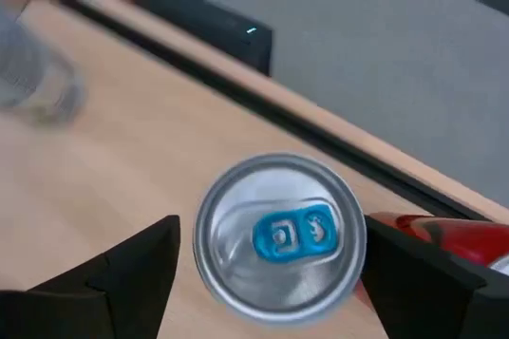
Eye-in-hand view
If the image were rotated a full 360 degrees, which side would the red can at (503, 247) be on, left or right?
right
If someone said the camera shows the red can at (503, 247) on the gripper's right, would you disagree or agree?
agree
